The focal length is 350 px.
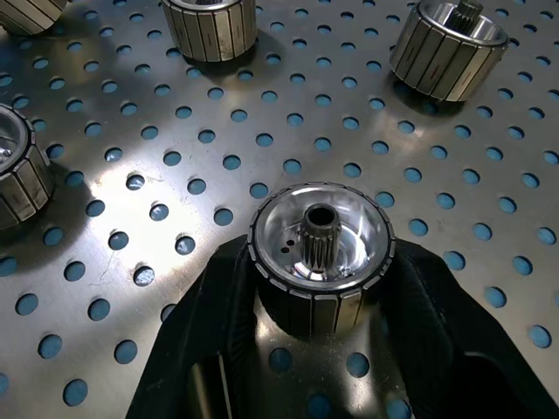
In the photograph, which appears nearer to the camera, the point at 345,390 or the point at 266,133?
the point at 345,390

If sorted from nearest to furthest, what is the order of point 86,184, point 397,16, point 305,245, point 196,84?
1. point 305,245
2. point 86,184
3. point 196,84
4. point 397,16

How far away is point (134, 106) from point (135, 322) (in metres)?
0.082

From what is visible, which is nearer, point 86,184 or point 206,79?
point 86,184

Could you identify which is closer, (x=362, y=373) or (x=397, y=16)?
(x=362, y=373)

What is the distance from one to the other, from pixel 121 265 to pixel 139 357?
0.027 metres

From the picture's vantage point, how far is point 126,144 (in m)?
0.124

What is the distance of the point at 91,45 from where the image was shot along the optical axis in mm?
147

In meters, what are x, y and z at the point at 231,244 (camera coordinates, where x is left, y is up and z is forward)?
(0.011, -0.009, 0.090)

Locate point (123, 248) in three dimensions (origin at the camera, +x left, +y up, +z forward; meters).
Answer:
(0.046, -0.012, 0.106)

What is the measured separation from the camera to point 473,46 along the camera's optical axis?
11.3 centimetres

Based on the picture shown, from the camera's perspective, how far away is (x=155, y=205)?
0.113 metres

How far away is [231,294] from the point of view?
0.073 m

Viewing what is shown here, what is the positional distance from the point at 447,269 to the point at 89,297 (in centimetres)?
9.6

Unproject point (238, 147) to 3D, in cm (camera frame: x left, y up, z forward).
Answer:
(1.3, 2.3, 12.4)

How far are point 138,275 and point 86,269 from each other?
1.6cm

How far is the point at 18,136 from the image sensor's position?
100mm

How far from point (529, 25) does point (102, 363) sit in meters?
0.221

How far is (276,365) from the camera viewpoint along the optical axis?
9.2cm

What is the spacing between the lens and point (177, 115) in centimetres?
13.1

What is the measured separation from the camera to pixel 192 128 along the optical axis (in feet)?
0.419

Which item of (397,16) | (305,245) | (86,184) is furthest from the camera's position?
(397,16)

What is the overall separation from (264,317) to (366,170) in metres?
0.061
